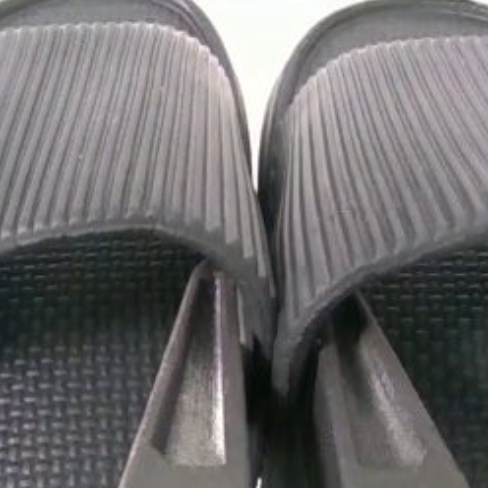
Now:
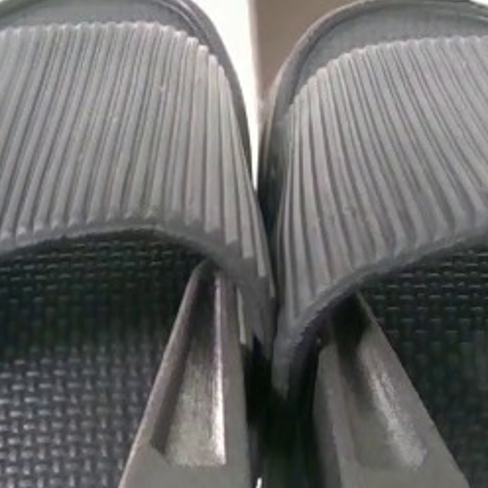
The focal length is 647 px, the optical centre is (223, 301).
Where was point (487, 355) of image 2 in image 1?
moved
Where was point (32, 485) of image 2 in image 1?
moved
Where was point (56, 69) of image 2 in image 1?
moved
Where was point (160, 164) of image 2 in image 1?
moved
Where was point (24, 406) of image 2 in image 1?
moved
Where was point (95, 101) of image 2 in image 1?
moved
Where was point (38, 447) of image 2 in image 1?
moved
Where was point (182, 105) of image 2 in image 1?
moved
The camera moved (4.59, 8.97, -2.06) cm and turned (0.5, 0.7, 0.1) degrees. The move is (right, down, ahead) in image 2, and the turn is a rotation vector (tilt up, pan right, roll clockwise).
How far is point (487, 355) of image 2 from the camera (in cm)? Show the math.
In image 1: it moved, so can't triangulate
Depth ≈ 10.6 cm
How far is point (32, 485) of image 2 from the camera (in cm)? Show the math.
In image 1: it moved, so can't triangulate
Depth ≈ 9.6 cm
